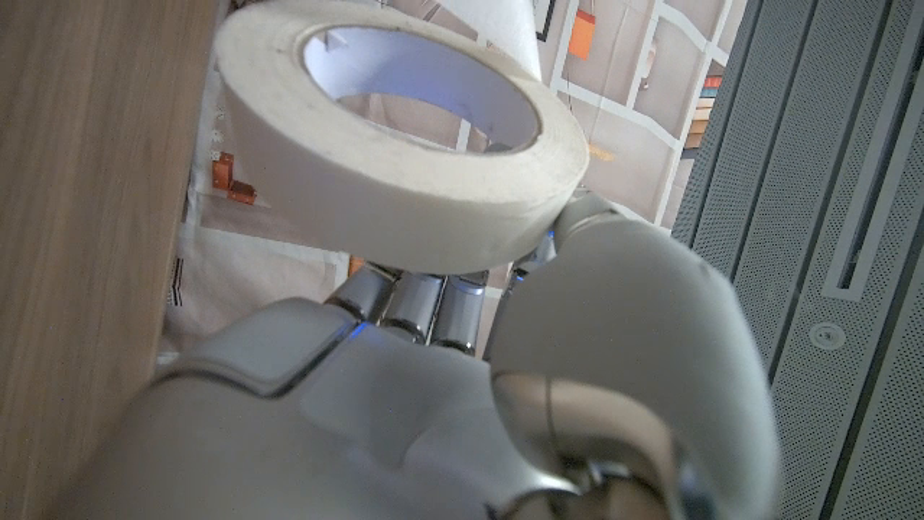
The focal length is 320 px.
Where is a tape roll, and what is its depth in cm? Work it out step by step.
Location: (430, 210)
Endpoints: (228, 93), (572, 189)
Apparent span = sqrt((572 - 228)**2 + (189 - 93)**2) = 357 px
Physical span ~ 8.7 cm
Distance from the camera = focal length * physical span / apparent span = 320 * 8.7 / 357 = 7.8 cm
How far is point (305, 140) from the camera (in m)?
0.070
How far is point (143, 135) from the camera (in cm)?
33.8
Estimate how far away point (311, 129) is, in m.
0.072
